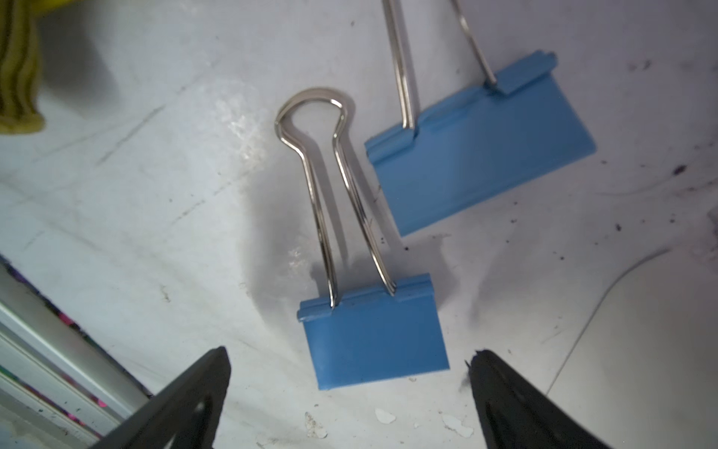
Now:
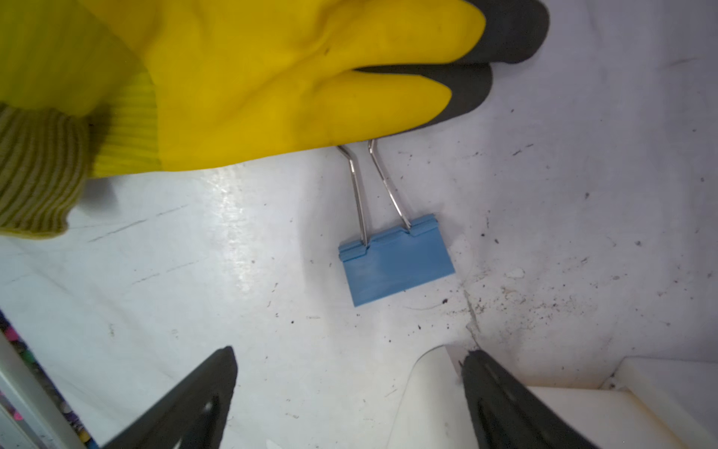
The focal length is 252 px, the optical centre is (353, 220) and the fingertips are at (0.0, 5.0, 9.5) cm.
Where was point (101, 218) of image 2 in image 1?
[100, 118]
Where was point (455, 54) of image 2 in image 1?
out of view
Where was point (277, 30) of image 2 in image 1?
out of view
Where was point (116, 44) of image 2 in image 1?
out of view
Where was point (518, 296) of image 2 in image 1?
out of view
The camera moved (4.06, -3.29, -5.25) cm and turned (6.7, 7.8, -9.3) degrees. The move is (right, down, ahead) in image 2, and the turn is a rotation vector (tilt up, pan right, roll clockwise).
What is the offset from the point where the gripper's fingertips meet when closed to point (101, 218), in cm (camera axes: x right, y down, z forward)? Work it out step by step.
In image 1: (100, 118)
Lens distortion: small
Without the rotation = (100, 118) rotated by (-6.7, -7.8, 9.3) degrees = (58, 92)
Parallax in y = 92 − 218 = -126 px
Pixels from centre = 92 − 220 = -128 px
Depth = (focal length × move down − pixels from centre × move ahead) / parallax = (252 × (-3.29) − (-128) × (-5.25)) / (-126) = (-829.08 − 672) / (-126) = -1501.08 / (-126) = 11.9 cm
Right of the camera = (x − centre x) × depth / focal length = (101 − 353) × 11.9 / 252 = -11.9 cm
Down from the camera = (y − centre y) × depth / focal length = (218 − 220) × 11.9 / 252 = -0.1 cm
From the fingertips = (right, down, depth) − fingertips = (-11.9, -0.1, 11.9) − (0.0, 5.0, 9.5) = (-11.9, -5.1, 2.4) cm
Is that point where the fingertips would close? no
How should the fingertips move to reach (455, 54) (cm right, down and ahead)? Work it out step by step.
In image 1: out of view, so can't triangulate
Estimated depth ≈ 7.9 cm
Right of the camera ≈ 3.2 cm
Down from the camera ≈ -4.9 cm
From the fingertips = (right, down, depth) − fingertips = (3.2, -4.9, 7.9) − (0.0, 5.0, 9.5) = (3.2, -9.9, -1.6) cm
Is that point where the fingertips would close? no
